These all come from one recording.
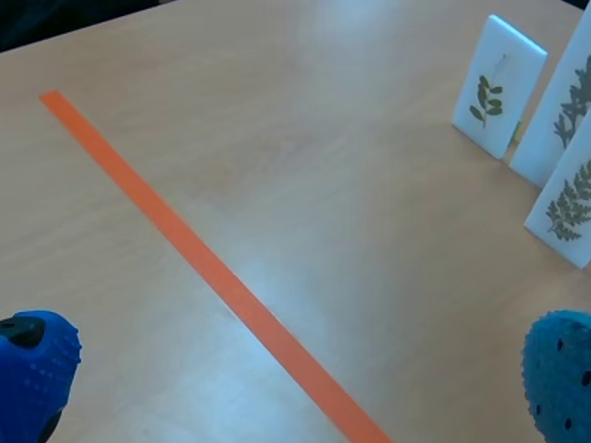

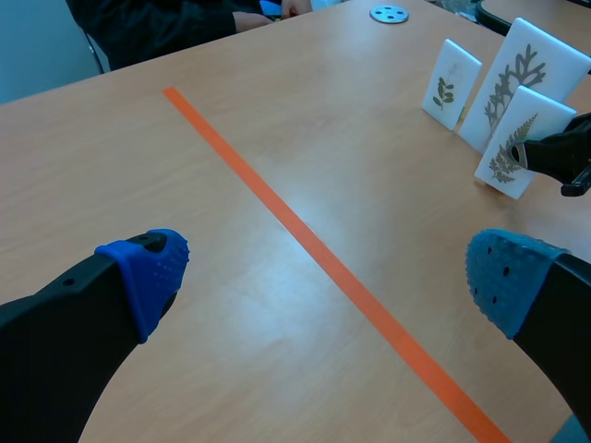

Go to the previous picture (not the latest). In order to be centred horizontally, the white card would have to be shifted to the left.
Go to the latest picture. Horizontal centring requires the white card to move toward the left.
